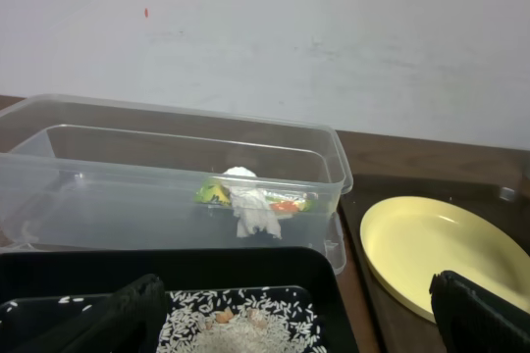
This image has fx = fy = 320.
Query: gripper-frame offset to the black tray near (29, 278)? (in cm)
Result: left 20.0 centimetres, down 10.1 centimetres and forward 10.8 centimetres
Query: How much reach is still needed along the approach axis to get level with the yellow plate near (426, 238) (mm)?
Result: about 229 millimetres
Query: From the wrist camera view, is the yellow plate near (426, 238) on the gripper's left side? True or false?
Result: false
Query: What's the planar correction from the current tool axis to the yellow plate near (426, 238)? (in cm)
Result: right 15.0 centimetres and down 15.4 centimetres
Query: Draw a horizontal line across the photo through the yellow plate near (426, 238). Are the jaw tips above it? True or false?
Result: false
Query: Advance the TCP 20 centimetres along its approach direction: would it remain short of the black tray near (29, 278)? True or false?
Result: false
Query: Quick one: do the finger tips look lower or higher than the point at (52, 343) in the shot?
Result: higher
